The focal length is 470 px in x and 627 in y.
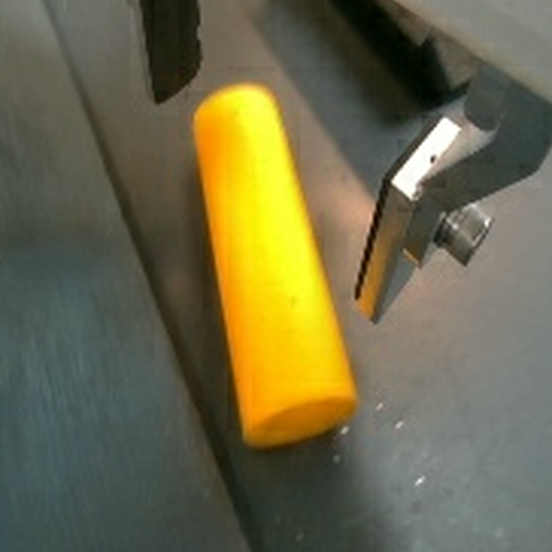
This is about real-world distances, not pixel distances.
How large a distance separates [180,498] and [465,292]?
0.377ft

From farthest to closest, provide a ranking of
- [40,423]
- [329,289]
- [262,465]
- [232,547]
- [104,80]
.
[104,80] → [329,289] → [262,465] → [232,547] → [40,423]

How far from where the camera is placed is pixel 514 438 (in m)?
0.153

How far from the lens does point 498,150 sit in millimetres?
87

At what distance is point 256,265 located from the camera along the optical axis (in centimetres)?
14.8

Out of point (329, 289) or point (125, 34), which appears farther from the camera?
point (125, 34)

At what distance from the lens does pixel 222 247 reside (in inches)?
6.18

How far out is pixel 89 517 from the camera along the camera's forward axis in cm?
9.8

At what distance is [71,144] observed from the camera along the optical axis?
171 millimetres

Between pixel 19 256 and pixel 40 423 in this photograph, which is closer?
pixel 40 423

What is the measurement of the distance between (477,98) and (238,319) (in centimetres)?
8.1

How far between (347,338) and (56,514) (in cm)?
10.2

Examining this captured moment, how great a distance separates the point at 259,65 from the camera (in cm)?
22.4

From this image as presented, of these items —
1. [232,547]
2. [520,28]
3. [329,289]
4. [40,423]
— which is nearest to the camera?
[520,28]

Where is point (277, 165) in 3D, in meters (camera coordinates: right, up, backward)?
(0.000, 0.030, -0.168)

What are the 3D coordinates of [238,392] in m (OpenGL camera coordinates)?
(-0.011, -0.026, -0.141)

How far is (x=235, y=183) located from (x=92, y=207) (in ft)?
0.162

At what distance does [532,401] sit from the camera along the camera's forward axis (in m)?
0.159

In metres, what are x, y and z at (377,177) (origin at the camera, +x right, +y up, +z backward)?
(0.041, 0.030, -0.197)

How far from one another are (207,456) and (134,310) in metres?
0.040

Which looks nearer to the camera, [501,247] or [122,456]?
[122,456]

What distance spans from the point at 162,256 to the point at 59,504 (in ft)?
0.300

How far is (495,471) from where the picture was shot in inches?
5.85
